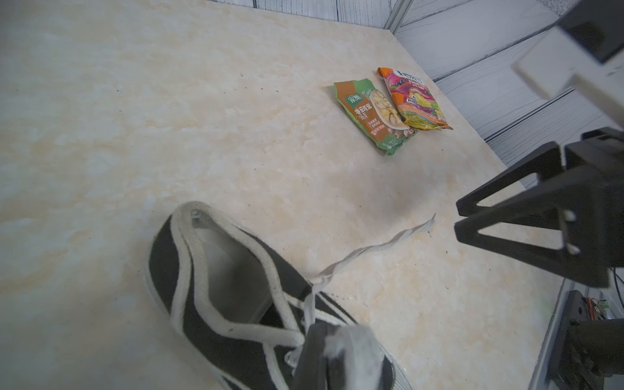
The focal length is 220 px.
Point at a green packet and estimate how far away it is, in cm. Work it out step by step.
Pixel: (369, 109)
Endpoints: (344, 81), (401, 144)
Span in the image = √((401 − 344)² + (144 − 81)²) = 85 px
Physical span ≈ 14.2 cm
Depth = focal length × physical span ÷ span in the image = 220 × 14.2 ÷ 85 = 36.8 cm
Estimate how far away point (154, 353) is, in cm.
15.0
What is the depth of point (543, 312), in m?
0.34
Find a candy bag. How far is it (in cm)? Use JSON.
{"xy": [417, 104], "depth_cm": 42.3}
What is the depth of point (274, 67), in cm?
34.7
